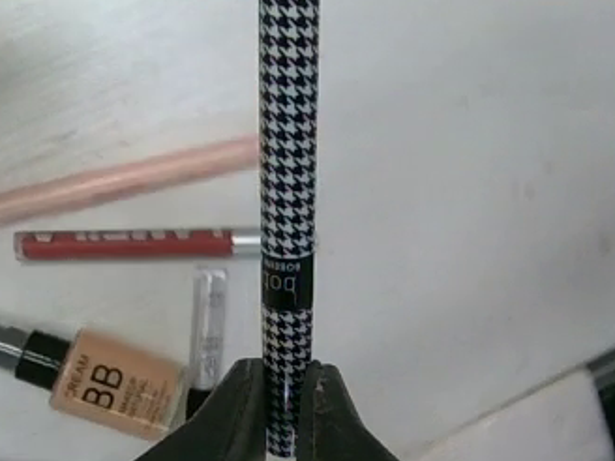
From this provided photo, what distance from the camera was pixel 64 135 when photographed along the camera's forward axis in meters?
0.33

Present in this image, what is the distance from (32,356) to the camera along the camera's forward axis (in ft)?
0.99

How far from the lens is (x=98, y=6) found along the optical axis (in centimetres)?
32.5

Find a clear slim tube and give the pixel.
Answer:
(209, 325)

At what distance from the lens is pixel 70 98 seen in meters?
0.33

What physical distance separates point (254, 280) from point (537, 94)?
170 mm

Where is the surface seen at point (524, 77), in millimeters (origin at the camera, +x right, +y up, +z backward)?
(108, 75, -373)

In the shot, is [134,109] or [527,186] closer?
[134,109]

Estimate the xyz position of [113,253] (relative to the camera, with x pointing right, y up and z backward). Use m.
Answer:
(-0.085, -0.011, -0.325)

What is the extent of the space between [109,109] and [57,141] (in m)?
0.03

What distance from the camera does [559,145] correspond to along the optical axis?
0.38 m

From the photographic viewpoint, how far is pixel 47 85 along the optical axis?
0.32 meters

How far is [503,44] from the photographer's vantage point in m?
0.37

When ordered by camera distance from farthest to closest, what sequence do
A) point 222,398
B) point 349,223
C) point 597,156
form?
point 597,156, point 349,223, point 222,398

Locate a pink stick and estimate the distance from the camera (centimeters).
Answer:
(124, 178), 32.6 centimeters

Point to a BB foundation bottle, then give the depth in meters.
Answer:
(94, 383), 0.301 meters

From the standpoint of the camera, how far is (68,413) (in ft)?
1.00

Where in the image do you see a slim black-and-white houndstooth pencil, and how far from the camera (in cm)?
(287, 122), 11.8 cm

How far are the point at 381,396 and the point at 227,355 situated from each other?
0.269 feet

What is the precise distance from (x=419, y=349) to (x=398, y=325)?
17mm

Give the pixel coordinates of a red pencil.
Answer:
(132, 244)

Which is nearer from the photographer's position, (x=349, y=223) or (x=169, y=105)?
(x=169, y=105)
